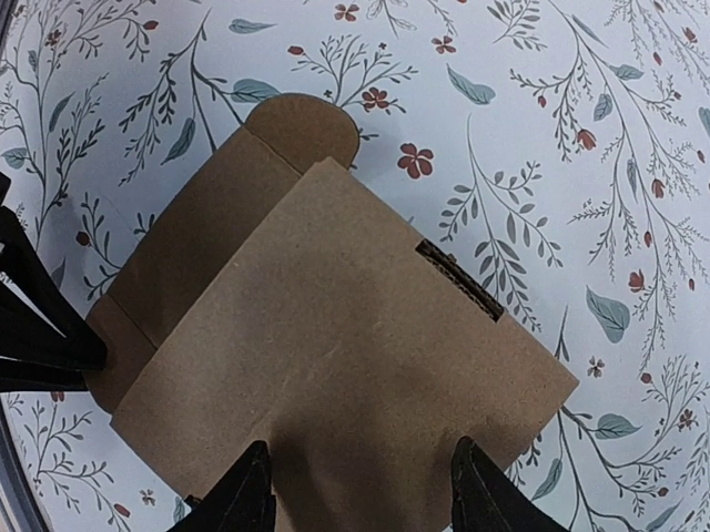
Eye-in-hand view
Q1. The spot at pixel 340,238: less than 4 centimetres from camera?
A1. no

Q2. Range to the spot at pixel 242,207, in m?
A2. 0.153 metres

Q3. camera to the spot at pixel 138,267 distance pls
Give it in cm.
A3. 15.3 centimetres

